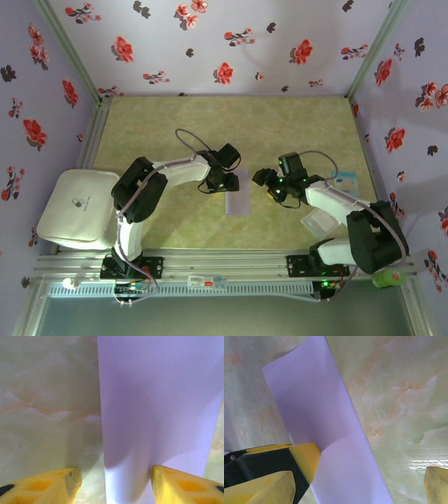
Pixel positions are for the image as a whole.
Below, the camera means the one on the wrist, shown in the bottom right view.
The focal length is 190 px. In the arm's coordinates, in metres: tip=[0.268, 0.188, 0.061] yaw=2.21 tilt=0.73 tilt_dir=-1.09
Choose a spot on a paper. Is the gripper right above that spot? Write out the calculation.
Paper: at (323, 428)
Where the gripper would land: (405, 439)
Offset right in the image ≈ -0.086 m
Offset up in the image ≈ -0.017 m (measured parallel to the ground, though from here the point appears above the landing spot)
Image right, in the arm's axes = (cos(yaw), sin(yaw)) = (cos(2.21), sin(2.21)) = (-0.597, 0.803)
Image up, in the arm's axes = (-sin(yaw), cos(yaw)) = (-0.803, -0.597)
Move = offset right · image right + offset up · image up = -0.086 · (-0.597, 0.803) + (-0.017) · (-0.803, -0.597) = (0.065, -0.059) m
New position = tip + move = (0.268, 0.188) + (0.065, -0.059) = (0.333, 0.129) m
Distance to move = √(0.065² + (-0.059)²) = 0.088 m
Lined up (within 0.02 m)? 0.088 ≥ 0.02, so no
